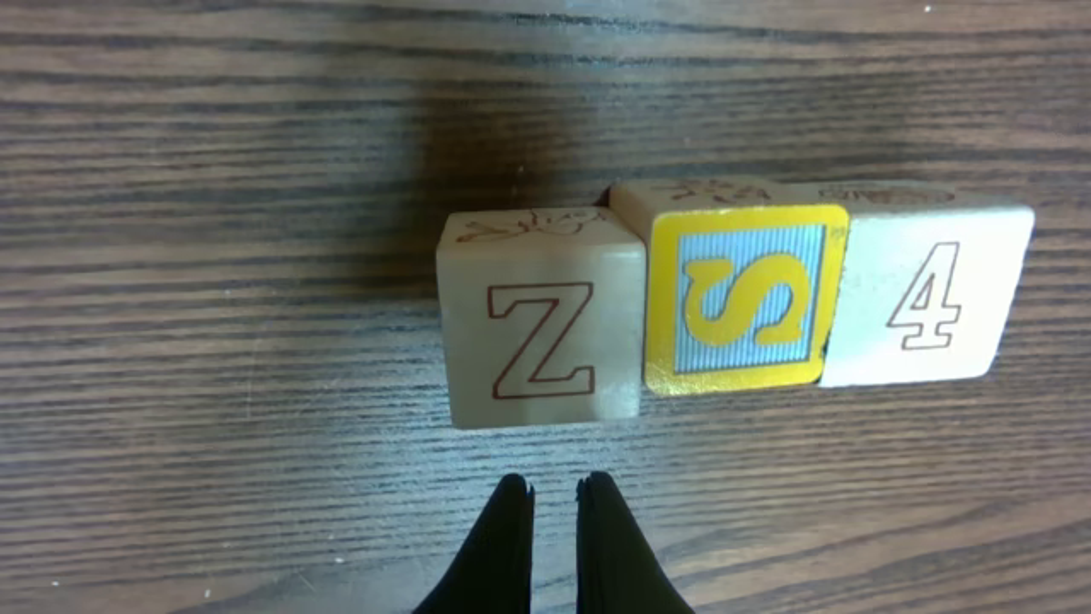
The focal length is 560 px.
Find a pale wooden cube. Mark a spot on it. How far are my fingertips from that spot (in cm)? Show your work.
Where the fingertips would meet: at (541, 504), depth ≈ 9.5 cm
Pale wooden cube: at (539, 266), depth ≈ 7.8 cm
Forward = object depth - fingertip depth = 7.8 - 9.5 = -1.7 cm
Right of the fingertips ≈ 0.0 cm
Down from the fingertips ≈ -4.0 cm
Distance = sqrt(forward^2 + right^2 + down^2) = sqrt((-1.7)^2 + 0.0^2 + (-4.0)^2) = 4.3 cm
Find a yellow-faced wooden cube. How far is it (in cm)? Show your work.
Pixel: (744, 241)
Opposite edges: (647, 288), (838, 278)
Size in pixels = sqrt((838 - 647)^2 + (288 - 278)^2) = 191 px
Actual size ≈ 2.9 cm
Depth = focal length * actual size / size in pixels = 560 * 2.9 / 191 = 8.5 cm
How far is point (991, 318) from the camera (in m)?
0.09
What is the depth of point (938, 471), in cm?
13.9
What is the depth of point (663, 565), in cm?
14.2
